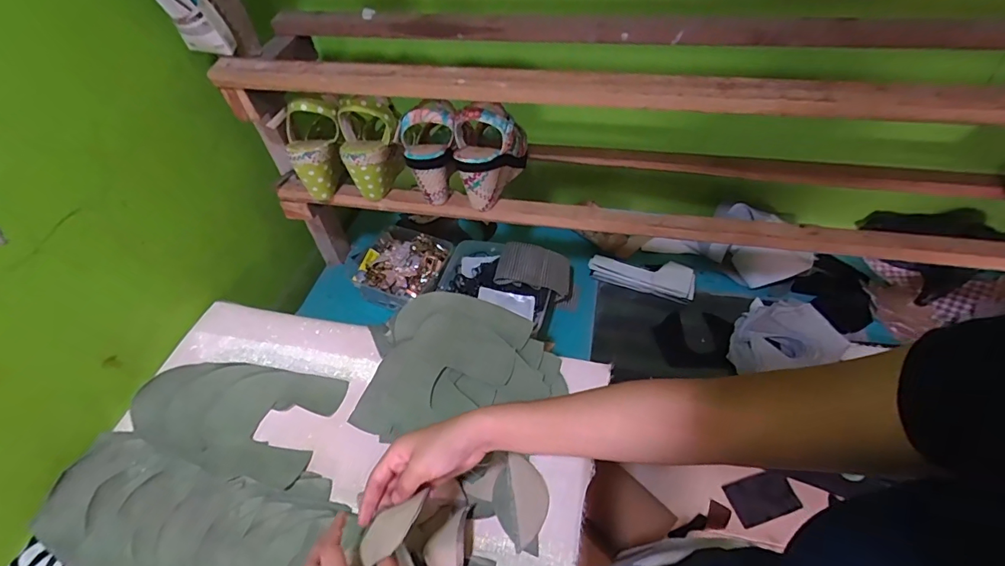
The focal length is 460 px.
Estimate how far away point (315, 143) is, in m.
0.635
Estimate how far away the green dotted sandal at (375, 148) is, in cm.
67.5
